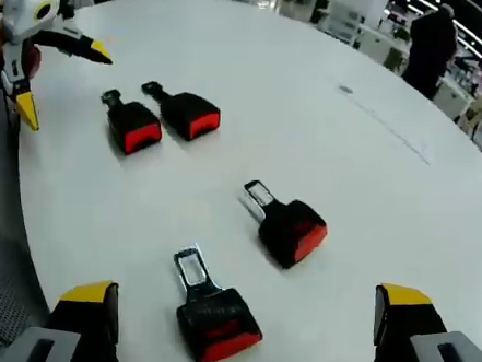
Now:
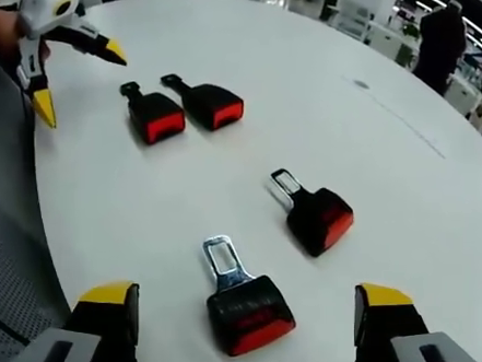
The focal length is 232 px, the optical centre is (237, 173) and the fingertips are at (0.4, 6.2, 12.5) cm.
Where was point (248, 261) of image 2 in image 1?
[217, 274]
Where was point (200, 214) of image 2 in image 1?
[173, 224]
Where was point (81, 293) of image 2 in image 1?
[62, 293]
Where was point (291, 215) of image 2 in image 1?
[262, 227]
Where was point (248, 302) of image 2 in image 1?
[216, 313]
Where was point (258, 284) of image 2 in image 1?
[226, 297]
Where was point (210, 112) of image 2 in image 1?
[186, 122]
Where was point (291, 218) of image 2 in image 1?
[262, 229]
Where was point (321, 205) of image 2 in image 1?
[294, 217]
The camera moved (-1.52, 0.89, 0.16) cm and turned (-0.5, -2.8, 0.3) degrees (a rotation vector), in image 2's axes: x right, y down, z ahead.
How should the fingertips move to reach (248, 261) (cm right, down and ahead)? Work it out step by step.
In image 1: (217, 274)
Lens distortion: too large to triangulate
Estimated depth ≈ 18.0 cm
Right of the camera ≈ 0.9 cm
Down from the camera ≈ 7.2 cm
Offset = (right, down, depth) − fingertips = (0.9, 7.2, 18.0) − (0.4, 6.2, 12.5) = (0.5, 1.0, 5.5) cm
Would closing now pinch that exact spot? no
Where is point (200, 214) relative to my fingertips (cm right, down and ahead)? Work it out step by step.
In image 1: (173, 224)
Lens distortion: too large to triangulate
Estimated depth ≈ 20.2 cm
Right of the camera = (x − centre x) × depth / focal length = (200 − 237) × 20.2 / 232 = -3.2 cm
Down from the camera = (y − centre y) × depth / focal length = (214 − 173) × 20.2 / 232 = 3.6 cm
Offset = (right, down, depth) − fingertips = (-3.2, 3.6, 20.2) − (0.4, 6.2, 12.5) = (-3.6, -2.6, 7.7) cm
Would closing now pinch that exact spot? no
